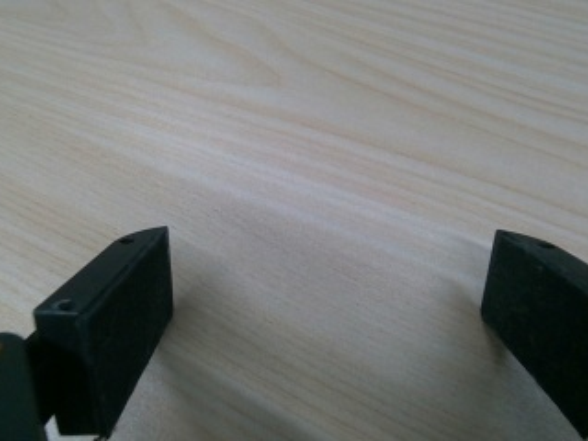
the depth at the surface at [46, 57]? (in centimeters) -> 14.7 cm
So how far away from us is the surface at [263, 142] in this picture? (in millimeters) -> 129 mm
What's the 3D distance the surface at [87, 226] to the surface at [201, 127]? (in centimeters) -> 4.7 cm
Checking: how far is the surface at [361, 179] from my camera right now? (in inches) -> 4.9 in
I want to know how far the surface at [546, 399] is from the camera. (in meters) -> 0.097 m
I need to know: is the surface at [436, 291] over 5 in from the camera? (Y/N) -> N
